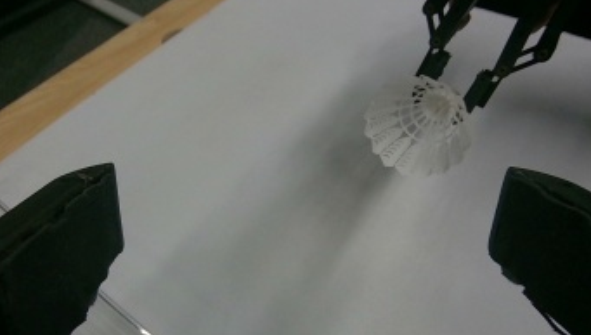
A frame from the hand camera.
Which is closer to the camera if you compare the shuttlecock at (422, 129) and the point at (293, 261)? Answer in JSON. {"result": "shuttlecock at (422, 129)"}
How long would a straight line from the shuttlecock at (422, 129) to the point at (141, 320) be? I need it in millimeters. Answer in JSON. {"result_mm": 245}
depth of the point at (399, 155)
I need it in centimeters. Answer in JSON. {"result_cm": 25.9}
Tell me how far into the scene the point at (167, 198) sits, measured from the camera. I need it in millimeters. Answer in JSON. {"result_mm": 334}
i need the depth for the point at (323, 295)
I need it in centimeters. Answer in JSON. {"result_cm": 28.9}
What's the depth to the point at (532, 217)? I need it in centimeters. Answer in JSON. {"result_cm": 7.9}
